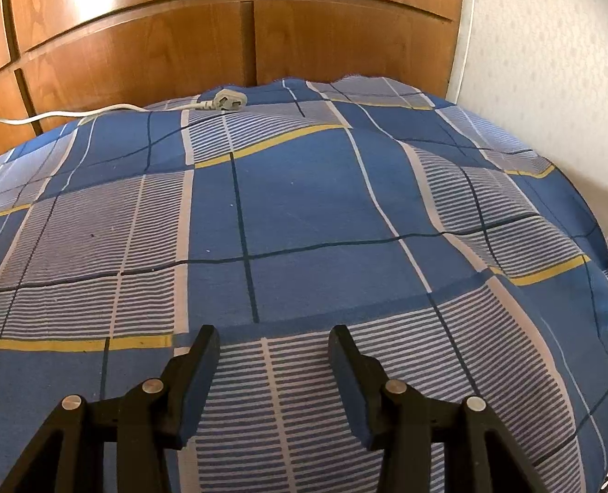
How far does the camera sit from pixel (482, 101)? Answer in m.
0.402 meters
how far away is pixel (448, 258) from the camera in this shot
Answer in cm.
16.4 centimeters
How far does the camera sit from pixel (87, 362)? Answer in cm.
10.1 centimeters
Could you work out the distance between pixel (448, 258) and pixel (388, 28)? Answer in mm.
426 millimeters
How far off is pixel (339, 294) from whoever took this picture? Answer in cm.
14.4 centimeters
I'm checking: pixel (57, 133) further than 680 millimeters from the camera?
No
